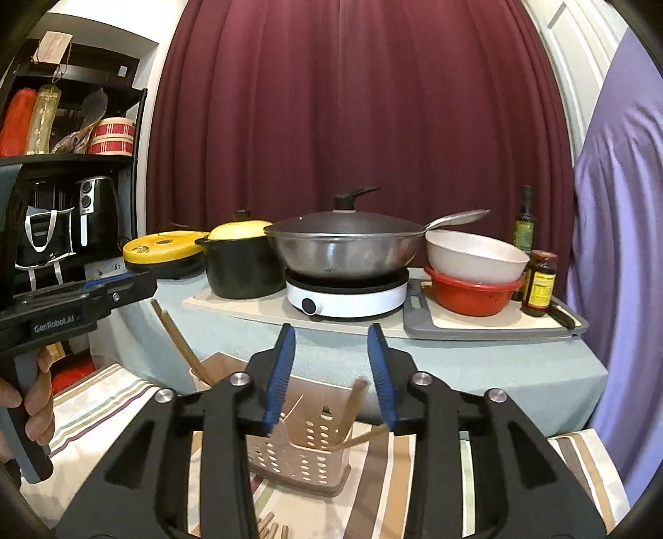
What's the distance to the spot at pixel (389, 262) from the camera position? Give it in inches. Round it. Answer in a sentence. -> Measured from the camera, the spot at pixel (389, 262) is 16 inches away.
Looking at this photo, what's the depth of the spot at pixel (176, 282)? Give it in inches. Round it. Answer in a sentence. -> Seen from the camera, the spot at pixel (176, 282) lies at a depth of 25 inches.
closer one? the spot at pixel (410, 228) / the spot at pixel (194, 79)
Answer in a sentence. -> From the camera's viewpoint, the closer of the spot at pixel (410, 228) and the spot at pixel (194, 79) is the spot at pixel (410, 228).
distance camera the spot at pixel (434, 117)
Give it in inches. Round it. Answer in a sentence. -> The camera is separated from the spot at pixel (434, 117) by 27 inches.
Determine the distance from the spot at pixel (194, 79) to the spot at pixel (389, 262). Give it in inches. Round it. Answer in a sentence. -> The segment joining the spot at pixel (194, 79) and the spot at pixel (389, 262) has a length of 49 inches.
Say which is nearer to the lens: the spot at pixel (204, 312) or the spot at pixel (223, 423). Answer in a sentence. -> Between the spot at pixel (204, 312) and the spot at pixel (223, 423), the one that comes first in depth is the spot at pixel (223, 423).
